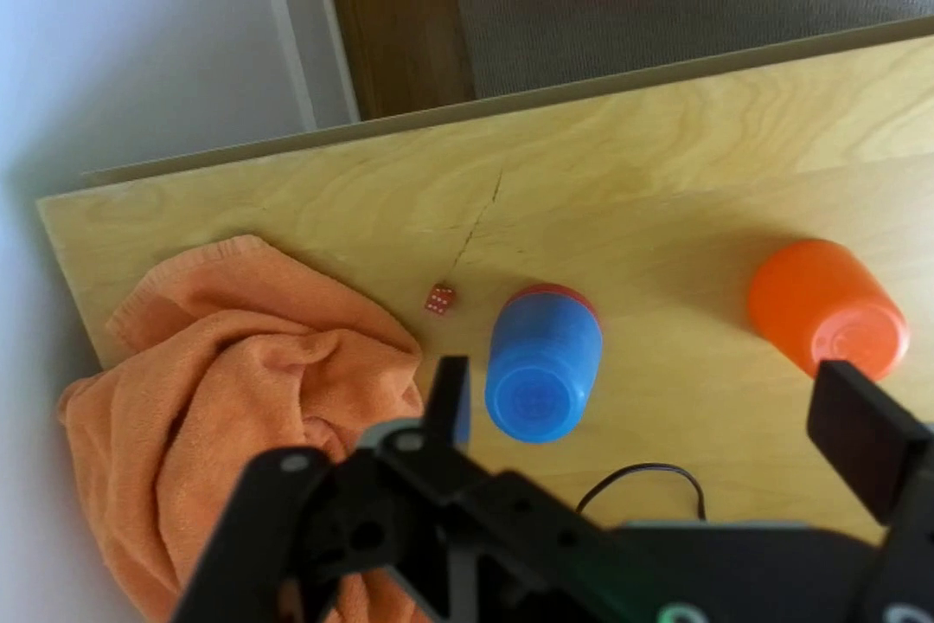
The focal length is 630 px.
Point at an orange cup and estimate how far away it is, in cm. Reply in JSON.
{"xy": [828, 308], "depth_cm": 33.4}
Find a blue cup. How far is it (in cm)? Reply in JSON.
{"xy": [544, 364], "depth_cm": 34.6}
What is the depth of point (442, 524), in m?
0.098
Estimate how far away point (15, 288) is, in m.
0.496
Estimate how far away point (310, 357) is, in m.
0.434
